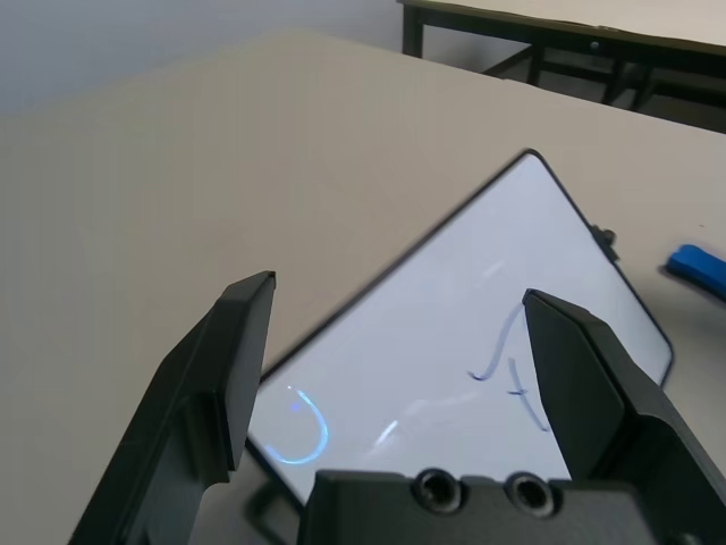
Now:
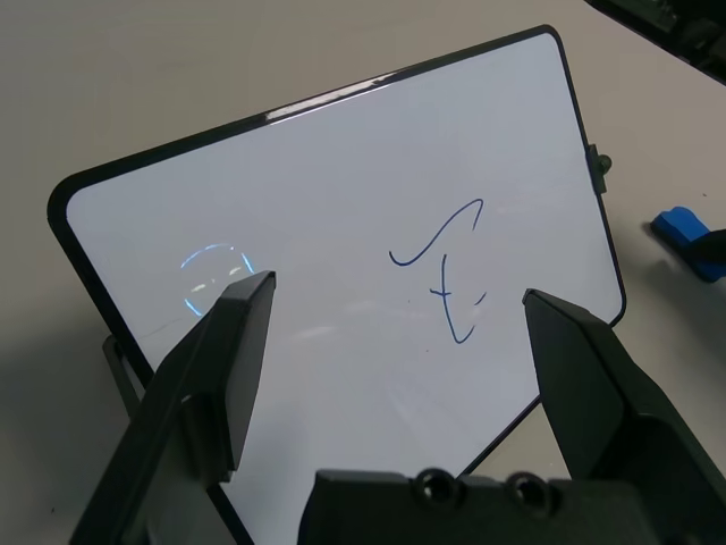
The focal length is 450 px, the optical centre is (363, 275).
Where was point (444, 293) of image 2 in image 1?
[521, 392]
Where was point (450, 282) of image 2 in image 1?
[524, 381]
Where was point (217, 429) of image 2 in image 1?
on the gripper
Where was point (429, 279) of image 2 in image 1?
[504, 384]
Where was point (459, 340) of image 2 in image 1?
[545, 428]
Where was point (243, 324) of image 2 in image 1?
on the gripper
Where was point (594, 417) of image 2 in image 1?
on the gripper
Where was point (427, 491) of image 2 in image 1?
on the gripper
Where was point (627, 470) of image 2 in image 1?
on the gripper
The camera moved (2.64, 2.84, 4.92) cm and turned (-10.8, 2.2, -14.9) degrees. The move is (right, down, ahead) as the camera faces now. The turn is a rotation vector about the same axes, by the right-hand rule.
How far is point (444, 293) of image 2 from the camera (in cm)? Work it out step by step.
In image 1: (521, 392)
Lens distortion: small
With the camera's turn undone = (521, 392) rotated by (10.8, -2.2, 14.9) degrees = (474, 337)
Parallax in y = 337 - 293 = 44 px
Pixels from centre = 337 - 275 = 62 px
Depth = (focal length * move down - pixels from centre * move ahead) / parallax = (450 * 2.84 - 62 * 4.92) / 44 = (1278 - 305.04) / 44 = 972.96 / 44 = 22.1 cm
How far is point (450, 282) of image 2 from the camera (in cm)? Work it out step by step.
In image 1: (524, 381)
Lens distortion: small
With the camera's turn undone = (524, 381) rotated by (10.8, -2.2, 14.9) degrees = (480, 328)
Parallax in y = 328 - 282 = 46 px
Pixels from centre = 328 - 275 = 53 px
Depth = (focal length * move down - pixels from centre * move ahead) / parallax = (450 * 2.84 - 53 * 4.92) / 46 = (1278 - 260.76) / 46 = 1017.24 / 46 = 22.1 cm
